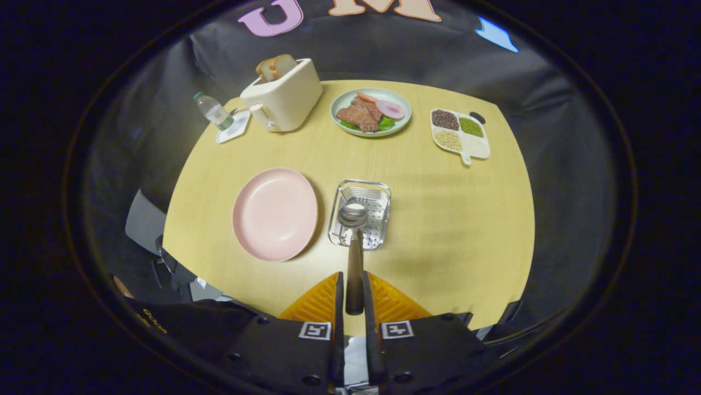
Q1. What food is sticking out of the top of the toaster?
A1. Slices of bread

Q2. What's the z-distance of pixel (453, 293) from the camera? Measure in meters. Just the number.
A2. 0.267

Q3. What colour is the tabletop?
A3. The tabletop is pale yellow.

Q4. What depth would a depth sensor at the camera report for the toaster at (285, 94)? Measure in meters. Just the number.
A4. 0.298

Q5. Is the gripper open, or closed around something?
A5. The gripper is closed around the handle of a utensil.

